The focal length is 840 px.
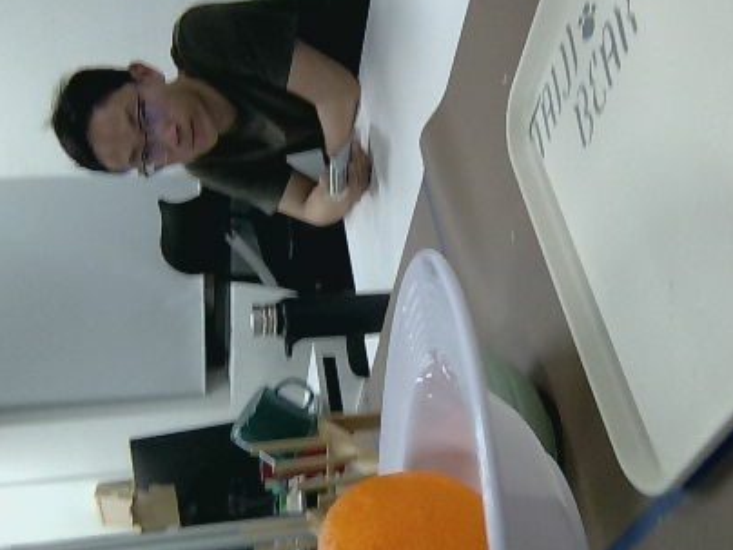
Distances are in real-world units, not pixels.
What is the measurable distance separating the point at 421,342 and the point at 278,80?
4.457 ft

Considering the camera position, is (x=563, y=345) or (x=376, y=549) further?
(x=563, y=345)

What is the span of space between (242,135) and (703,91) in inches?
53.99

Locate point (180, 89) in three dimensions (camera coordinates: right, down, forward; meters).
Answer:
(-0.338, -0.338, 1.560)

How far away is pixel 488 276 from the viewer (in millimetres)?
619

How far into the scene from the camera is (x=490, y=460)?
167mm

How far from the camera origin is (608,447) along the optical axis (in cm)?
44.8

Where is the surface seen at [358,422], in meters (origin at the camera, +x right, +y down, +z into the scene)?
(-0.009, 0.165, 0.945)

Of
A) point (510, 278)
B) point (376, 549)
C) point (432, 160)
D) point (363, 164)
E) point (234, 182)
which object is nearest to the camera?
point (376, 549)

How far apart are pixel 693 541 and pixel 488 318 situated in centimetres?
27.2

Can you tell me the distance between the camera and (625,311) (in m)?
0.418

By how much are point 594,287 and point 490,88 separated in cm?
20.5

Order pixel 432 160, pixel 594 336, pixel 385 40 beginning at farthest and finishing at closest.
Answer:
1. pixel 385 40
2. pixel 432 160
3. pixel 594 336

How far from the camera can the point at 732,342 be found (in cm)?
33.2

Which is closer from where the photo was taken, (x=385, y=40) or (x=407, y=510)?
(x=407, y=510)

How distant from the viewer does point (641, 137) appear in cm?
39.5

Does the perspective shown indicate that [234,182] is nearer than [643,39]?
No

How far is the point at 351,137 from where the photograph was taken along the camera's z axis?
1.601 m

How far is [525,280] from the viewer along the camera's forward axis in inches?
21.76

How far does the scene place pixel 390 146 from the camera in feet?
4.281

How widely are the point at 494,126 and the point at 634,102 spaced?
199 mm

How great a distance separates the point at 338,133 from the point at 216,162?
0.274 metres

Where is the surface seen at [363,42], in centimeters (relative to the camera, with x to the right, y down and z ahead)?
(-0.4, -40.9, 147.8)
